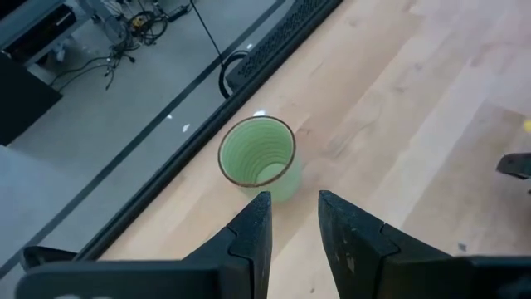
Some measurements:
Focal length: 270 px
From the end effector fingertips to the round green cup near (259, 161) it is 254 millimeters.
